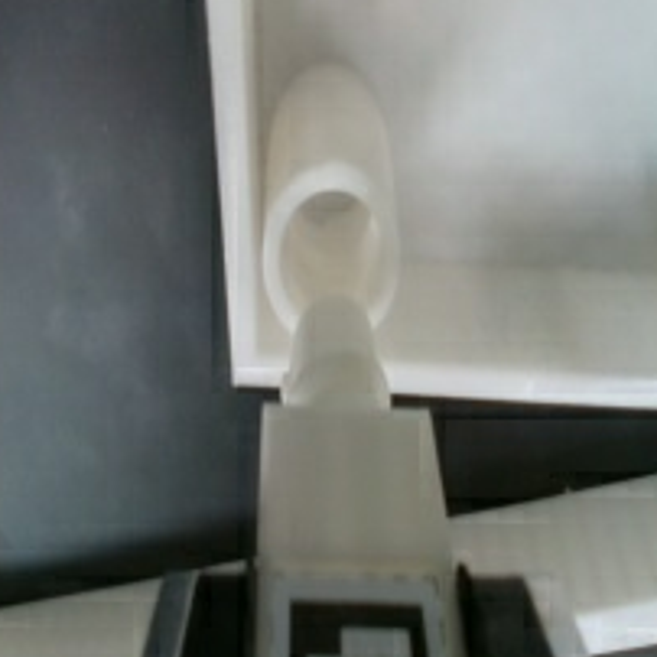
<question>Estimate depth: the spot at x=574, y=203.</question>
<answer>0.149 metres</answer>
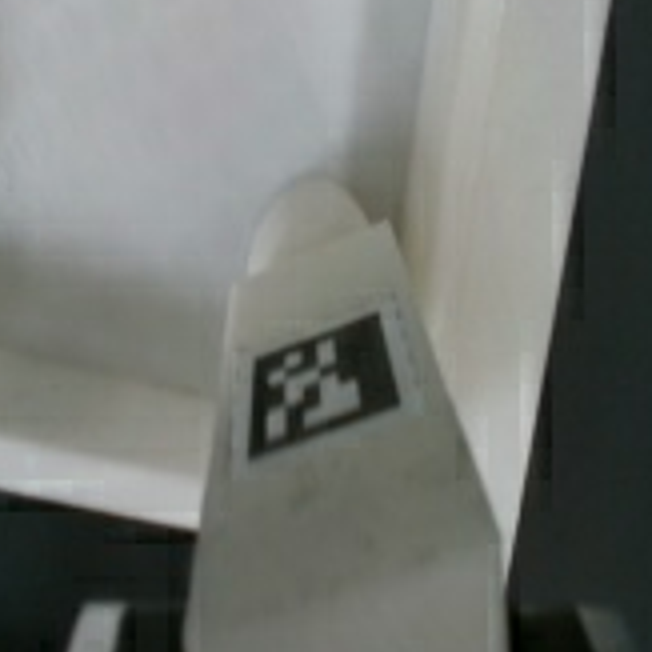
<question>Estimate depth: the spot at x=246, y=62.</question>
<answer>0.141 metres</answer>
